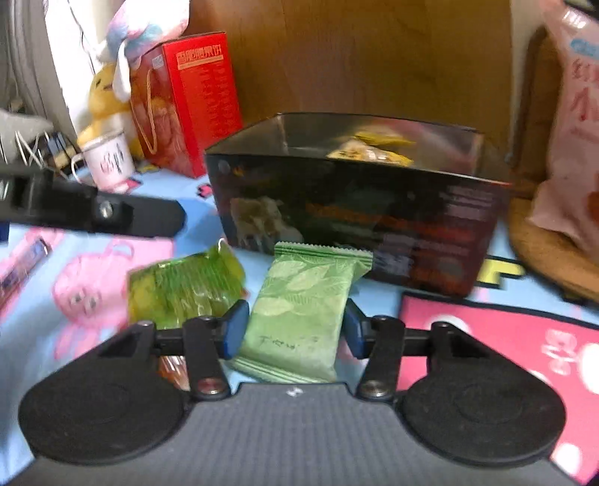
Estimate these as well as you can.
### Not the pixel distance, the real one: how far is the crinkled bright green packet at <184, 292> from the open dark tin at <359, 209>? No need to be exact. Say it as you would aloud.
one hundred twenty-four millimetres

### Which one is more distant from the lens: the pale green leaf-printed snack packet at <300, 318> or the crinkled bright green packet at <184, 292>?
the crinkled bright green packet

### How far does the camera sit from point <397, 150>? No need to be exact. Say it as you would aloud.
two hundred forty-two millimetres

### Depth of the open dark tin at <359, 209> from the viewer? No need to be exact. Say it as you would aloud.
one hundred fifty-three millimetres

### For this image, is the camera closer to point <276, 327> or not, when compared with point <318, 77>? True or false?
true

